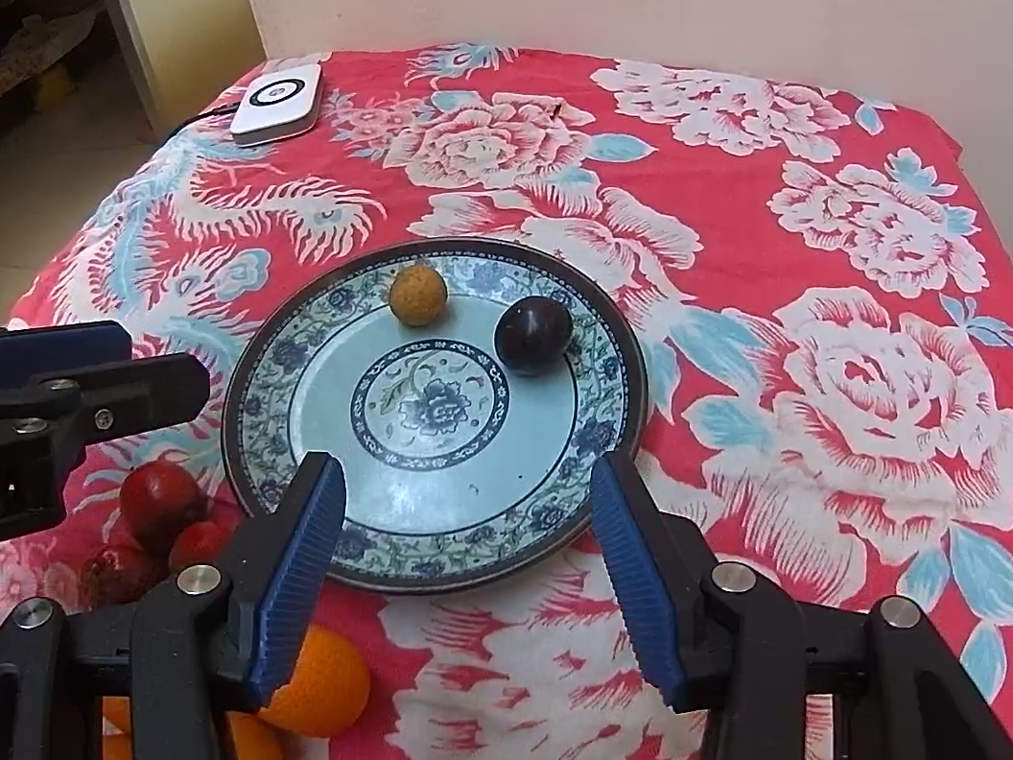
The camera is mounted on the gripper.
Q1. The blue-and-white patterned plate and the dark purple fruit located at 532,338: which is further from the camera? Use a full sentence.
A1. For the blue-and-white patterned plate versus the dark purple fruit located at 532,338, the deeper object is the blue-and-white patterned plate.

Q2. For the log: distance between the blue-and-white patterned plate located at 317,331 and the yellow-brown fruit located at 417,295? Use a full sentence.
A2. The straight-line distance between the blue-and-white patterned plate and the yellow-brown fruit located at 417,295 is 2 inches.

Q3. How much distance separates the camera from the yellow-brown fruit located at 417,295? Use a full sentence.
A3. Along the camera's viewing axis, the yellow-brown fruit located at 417,295 is 9 inches out.

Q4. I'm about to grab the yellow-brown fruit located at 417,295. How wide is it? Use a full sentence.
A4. For the yellow-brown fruit located at 417,295, the width is 1 inch.

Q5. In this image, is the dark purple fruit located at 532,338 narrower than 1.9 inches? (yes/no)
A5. Yes.

